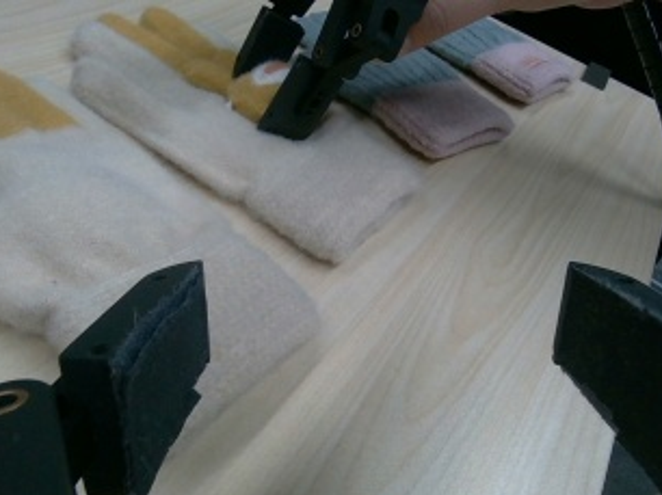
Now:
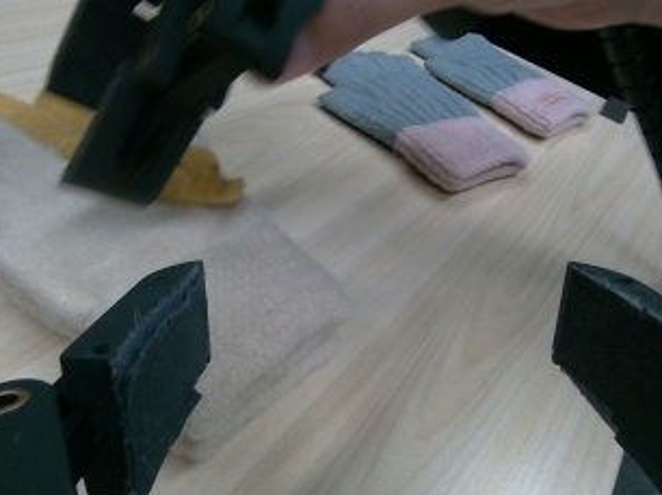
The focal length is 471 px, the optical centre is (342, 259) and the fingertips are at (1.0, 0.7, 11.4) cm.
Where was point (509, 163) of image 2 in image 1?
[493, 128]
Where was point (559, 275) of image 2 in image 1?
[547, 244]
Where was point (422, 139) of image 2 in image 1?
[403, 104]
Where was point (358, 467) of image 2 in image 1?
[343, 456]
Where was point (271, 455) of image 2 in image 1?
[252, 445]
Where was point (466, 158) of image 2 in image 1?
[448, 124]
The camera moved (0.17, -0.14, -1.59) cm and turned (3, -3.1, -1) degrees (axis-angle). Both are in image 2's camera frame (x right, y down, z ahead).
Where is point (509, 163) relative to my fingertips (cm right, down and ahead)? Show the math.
In image 1: (493, 128)
Lens distortion: small
With the camera's turn undone = (493, 128) rotated by (-3, 3.1, 1) degrees = (522, 155)
Disparity in x = 522 − 509 = 13 px
Pixels from centre = 522 − 342 = 180 px
Depth = (focal length × move right − pixels from centre × move ahead) / disparity = (471 × 0.17 − 180 × (-1.59)) / 13 = (80.07 − (-286.2)) / 13 = 366.27 / 13 = 28.2 cm
Right of the camera = (x − centre x) × depth / focal length = (509 − 342) × 28.2 / 471 = 10.0 cm
Down from the camera = (y − centre y) × depth / focal length = (163 − 259) × 28.2 / 471 = -5.7 cm
From the fingertips = (right, down, depth) − fingertips = (10.0, -5.7, 28.2) − (1.0, 0.7, 11.4) = (9.0, -6.4, 16.8) cm
Between the fingers? no
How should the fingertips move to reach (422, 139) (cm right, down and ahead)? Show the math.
In image 1: (403, 104)
Lens distortion: small
With the camera's turn undone = (403, 104) rotated by (-3, 3.1, 1) degrees = (430, 131)
Disparity in x = 430 − 422 = 8 px, too small to triangulate
Depth ≈ 28.2 cm
Right of the camera = (x − centre x) × depth / focal length = (422 − 342) × 28.2 / 471 = 4.8 cm
Down from the camera = (y − centre y) × depth / focal length = (139 − 259) × 28.2 / 471 = -7.2 cm
From the fingertips = (right, down, depth) − fingertips = (4.8, -7.2, 28.2) − (1.0, 0.7, 11.4) = (3.8, -7.9, 16.8) cm
Between the fingers? no
